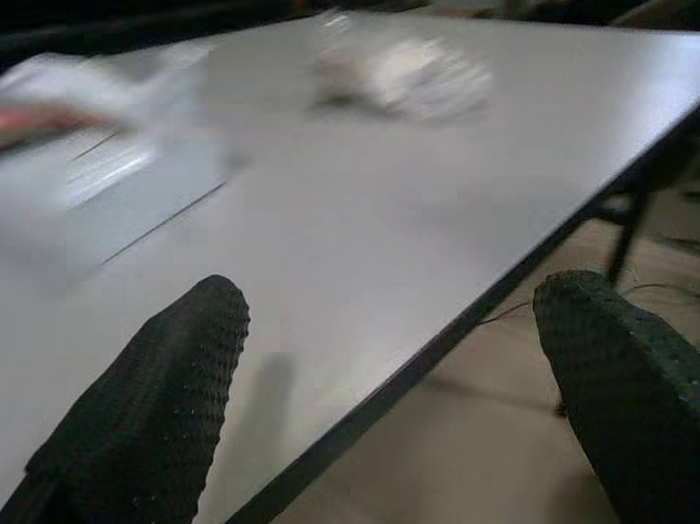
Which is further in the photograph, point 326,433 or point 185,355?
point 326,433

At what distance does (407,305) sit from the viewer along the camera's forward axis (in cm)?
19.8

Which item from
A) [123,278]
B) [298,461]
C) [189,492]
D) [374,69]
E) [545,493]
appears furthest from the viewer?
[545,493]

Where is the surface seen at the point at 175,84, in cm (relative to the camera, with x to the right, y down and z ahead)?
(-9.8, -10.0, 25.4)

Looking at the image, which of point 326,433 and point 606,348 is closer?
point 606,348

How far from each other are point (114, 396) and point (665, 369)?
76 mm

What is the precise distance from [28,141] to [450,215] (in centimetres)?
24.3

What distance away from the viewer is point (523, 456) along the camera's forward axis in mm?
848

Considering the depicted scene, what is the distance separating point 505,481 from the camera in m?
0.818

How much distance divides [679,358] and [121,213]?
0.236m

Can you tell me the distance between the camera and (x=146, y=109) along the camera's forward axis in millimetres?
253

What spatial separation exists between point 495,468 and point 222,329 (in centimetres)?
88.8

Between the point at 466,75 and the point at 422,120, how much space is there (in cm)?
5.4

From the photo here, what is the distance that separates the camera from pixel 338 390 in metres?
0.164

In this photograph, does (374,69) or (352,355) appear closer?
(352,355)

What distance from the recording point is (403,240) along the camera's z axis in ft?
0.777

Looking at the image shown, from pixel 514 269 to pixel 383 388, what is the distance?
0.094 m

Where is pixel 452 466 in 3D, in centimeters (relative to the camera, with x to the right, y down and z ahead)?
(19.1, 38.6, 84.2)

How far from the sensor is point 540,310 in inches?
3.87

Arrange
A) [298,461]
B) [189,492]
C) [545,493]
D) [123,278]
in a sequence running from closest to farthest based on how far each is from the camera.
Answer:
[189,492], [298,461], [123,278], [545,493]

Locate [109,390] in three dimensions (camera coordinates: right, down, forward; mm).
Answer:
(-33, 18, 62)

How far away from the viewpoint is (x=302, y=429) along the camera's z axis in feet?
0.496

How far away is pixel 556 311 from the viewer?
9.1cm
